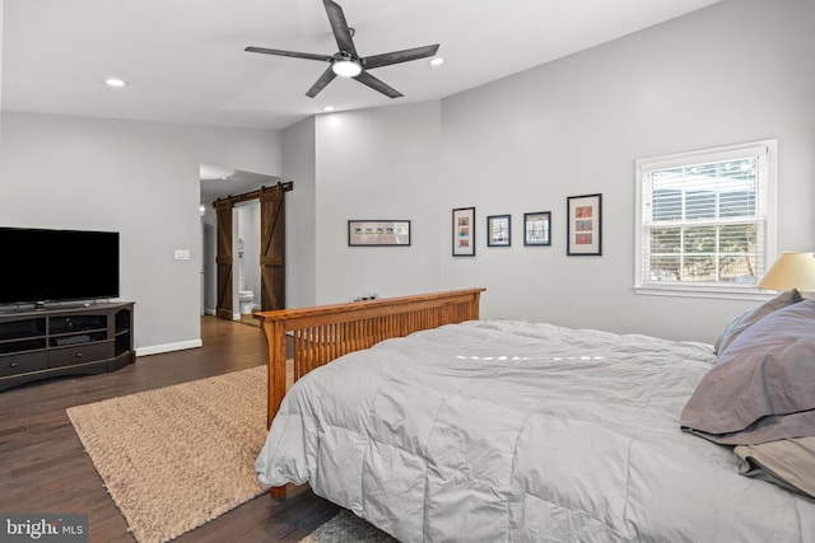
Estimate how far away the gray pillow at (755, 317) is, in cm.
182.6
